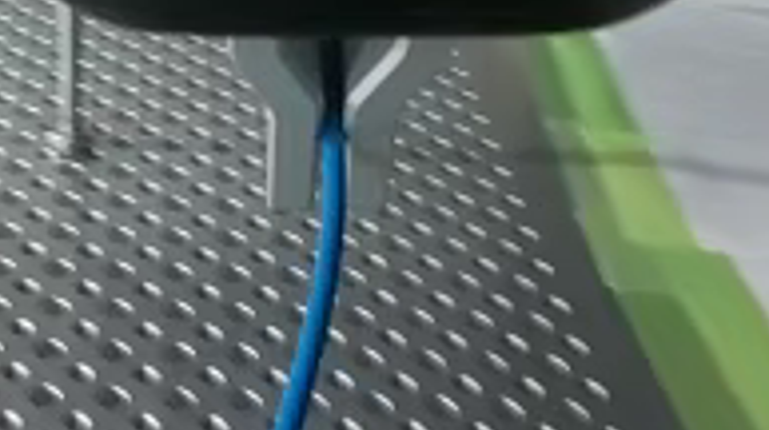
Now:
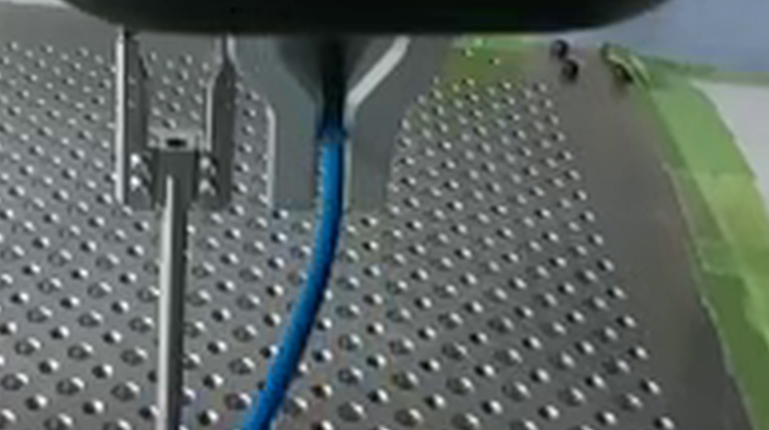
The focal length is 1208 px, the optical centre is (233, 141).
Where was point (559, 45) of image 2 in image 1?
out of view
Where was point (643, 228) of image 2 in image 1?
out of view
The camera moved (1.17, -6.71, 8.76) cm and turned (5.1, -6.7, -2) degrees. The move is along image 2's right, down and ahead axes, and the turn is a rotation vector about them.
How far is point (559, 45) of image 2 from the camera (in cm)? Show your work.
Same point in image 1: out of view, so can't triangulate
Depth ≈ 73.4 cm
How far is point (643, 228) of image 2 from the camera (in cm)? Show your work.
Same point in image 1: out of view, so can't triangulate
Depth ≈ 54.9 cm
